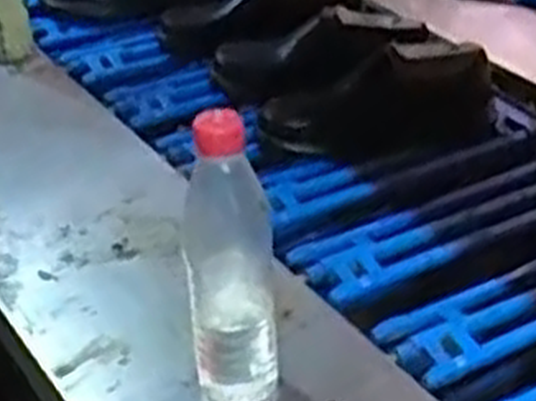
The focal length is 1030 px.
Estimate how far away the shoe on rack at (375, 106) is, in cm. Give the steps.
Edges: (258, 122), (490, 78)
Actual size ≈ 26.4 cm
Apparent size = sqrt((490 - 258)^2 + (122 - 78)^2) = 236 px
Distance from the camera = focal length * actual size / apparent size = 1030 * 26.4 / 236 = 115.2 cm
